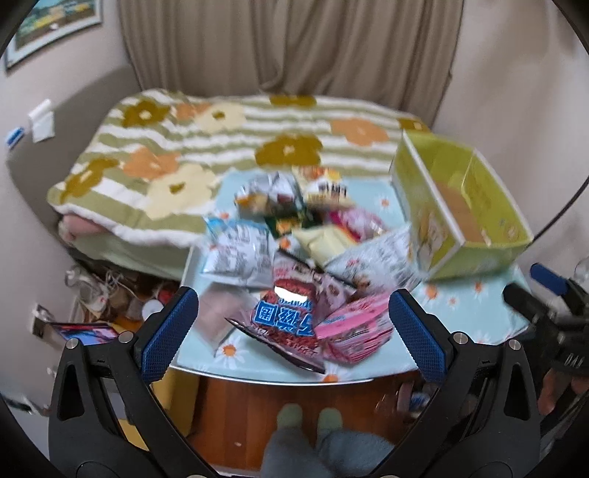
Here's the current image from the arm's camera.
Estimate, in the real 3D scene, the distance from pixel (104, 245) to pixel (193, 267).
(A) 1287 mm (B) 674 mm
B

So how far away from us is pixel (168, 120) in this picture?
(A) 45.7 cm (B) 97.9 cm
B

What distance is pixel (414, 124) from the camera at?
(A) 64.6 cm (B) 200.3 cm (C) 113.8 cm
C

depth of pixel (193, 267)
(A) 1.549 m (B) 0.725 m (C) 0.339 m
C

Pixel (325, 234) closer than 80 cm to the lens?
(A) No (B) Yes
B

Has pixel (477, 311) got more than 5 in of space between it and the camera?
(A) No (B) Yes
B

